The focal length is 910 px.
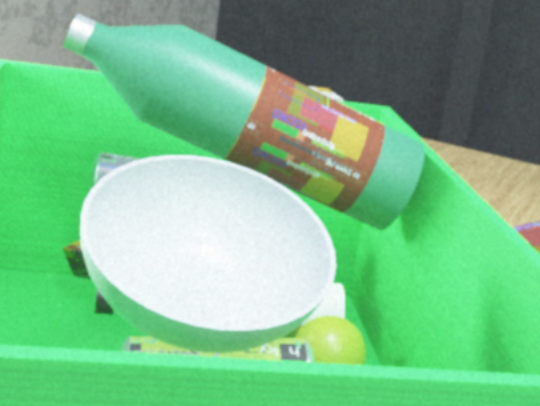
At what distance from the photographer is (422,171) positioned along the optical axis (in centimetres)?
79.1

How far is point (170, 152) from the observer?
947 millimetres

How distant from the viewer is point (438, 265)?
72.4cm

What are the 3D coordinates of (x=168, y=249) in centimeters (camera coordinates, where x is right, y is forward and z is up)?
(-7.1, 64.6, -3.3)

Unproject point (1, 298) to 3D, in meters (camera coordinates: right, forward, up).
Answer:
(-0.259, 0.904, -0.093)

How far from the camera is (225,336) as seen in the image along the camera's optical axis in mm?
531

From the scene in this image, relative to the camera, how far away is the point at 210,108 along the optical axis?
737 millimetres

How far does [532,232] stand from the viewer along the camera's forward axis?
2.171 feet

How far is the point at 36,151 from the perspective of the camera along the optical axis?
0.933 m

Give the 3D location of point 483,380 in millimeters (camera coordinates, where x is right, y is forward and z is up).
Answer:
(93, 389, -77)

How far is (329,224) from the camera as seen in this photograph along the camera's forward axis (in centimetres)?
99.0

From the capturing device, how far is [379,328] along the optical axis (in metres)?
0.882
